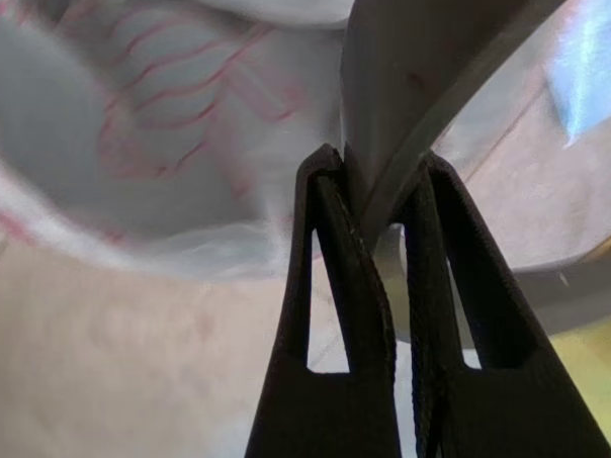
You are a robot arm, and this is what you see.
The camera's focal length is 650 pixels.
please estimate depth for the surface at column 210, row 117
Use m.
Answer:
0.27 m.
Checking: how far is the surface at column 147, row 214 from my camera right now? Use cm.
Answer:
25 cm.
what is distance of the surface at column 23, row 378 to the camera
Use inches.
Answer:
24 in.
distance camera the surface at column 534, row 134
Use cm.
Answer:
57 cm.
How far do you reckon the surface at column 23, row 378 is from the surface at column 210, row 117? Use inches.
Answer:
17 in.
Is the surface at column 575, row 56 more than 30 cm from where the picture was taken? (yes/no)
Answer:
Yes.
